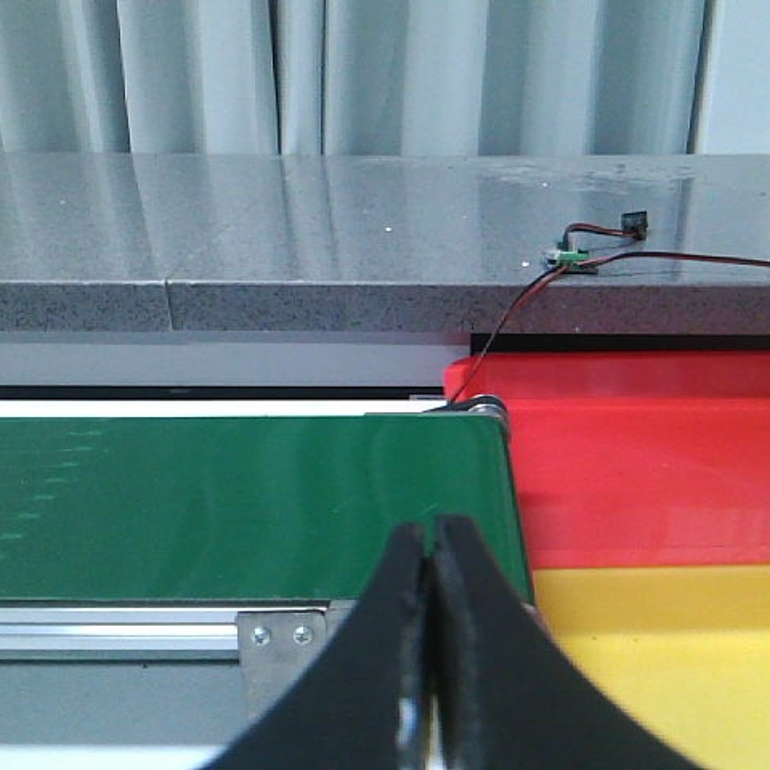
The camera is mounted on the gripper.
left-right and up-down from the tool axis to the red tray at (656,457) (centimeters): right: 14.6 and down: 16.6
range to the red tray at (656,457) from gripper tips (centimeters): 42.8
